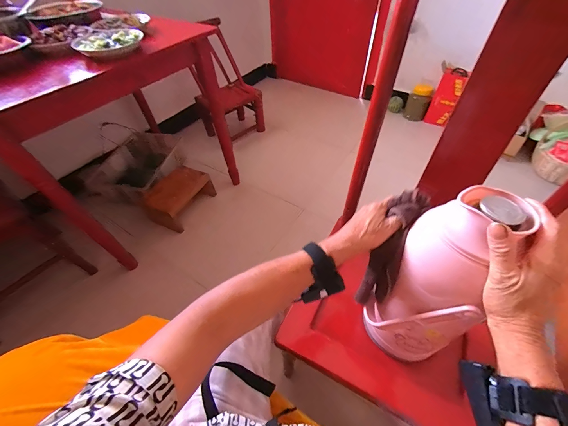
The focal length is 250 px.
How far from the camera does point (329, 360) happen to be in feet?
2.261

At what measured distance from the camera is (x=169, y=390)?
0.214 metres

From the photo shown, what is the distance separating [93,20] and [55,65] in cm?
39.4

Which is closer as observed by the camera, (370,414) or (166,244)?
(370,414)

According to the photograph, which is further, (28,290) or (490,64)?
(28,290)

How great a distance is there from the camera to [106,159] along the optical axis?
4.310ft

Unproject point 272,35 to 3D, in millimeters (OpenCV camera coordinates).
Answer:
(-109, -1675, 2380)

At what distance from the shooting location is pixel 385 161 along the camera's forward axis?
225.4 cm

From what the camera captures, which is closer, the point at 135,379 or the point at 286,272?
the point at 135,379

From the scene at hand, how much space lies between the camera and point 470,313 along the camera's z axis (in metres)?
0.305

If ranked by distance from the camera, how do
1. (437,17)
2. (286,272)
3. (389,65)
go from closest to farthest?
1. (286,272)
2. (389,65)
3. (437,17)

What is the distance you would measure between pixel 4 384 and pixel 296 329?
0.572m

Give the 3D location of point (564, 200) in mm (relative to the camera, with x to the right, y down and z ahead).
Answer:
(485, -21, 437)

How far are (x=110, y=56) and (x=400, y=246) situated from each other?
34.10 inches

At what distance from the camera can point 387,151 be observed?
7.332ft

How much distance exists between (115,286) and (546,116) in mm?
2574

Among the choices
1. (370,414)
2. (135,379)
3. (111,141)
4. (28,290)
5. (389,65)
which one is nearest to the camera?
(135,379)

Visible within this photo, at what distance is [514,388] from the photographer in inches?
9.29

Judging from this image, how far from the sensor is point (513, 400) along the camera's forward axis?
9.18 inches

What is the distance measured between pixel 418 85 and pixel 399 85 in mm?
201

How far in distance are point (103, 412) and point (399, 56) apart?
1.937 feet

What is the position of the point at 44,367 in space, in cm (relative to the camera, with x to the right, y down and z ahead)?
(-42.4, 27.2, 44.6)

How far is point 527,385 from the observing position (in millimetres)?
230
